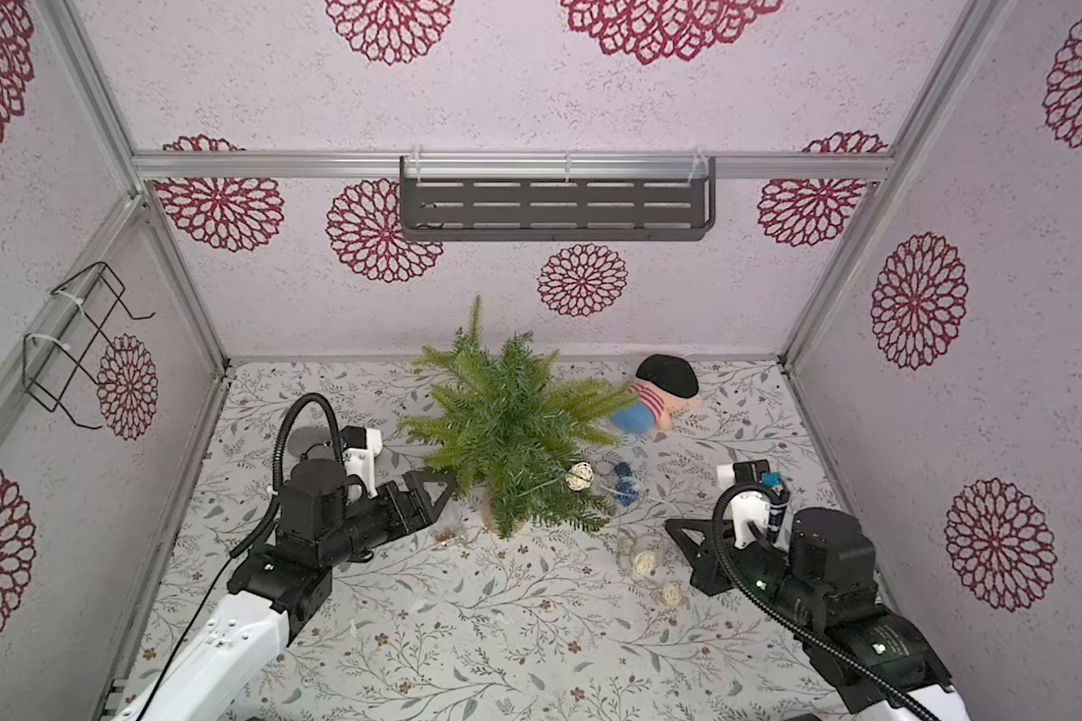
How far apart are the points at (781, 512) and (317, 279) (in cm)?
87.2
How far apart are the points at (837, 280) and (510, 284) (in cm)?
59.6
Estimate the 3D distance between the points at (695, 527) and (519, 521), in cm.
22.1
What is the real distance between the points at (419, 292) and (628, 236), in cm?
40.5
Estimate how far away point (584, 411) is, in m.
0.813
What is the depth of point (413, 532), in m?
0.688
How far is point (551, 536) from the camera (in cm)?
98.5
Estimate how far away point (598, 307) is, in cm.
120.0
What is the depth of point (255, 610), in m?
0.548
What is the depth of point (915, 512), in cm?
94.7
